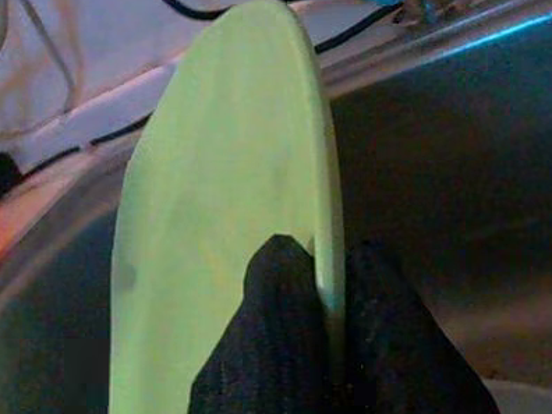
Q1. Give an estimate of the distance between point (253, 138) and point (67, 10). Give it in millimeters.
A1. roughly 308 mm

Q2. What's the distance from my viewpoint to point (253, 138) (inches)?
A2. It's roughly 6.1 in from the lens.

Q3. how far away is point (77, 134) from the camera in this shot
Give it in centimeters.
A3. 44.9 cm.

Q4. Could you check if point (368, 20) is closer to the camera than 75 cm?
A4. yes

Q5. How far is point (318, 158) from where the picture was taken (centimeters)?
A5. The camera is 8.9 cm from point (318, 158).

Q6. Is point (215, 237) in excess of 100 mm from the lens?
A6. yes

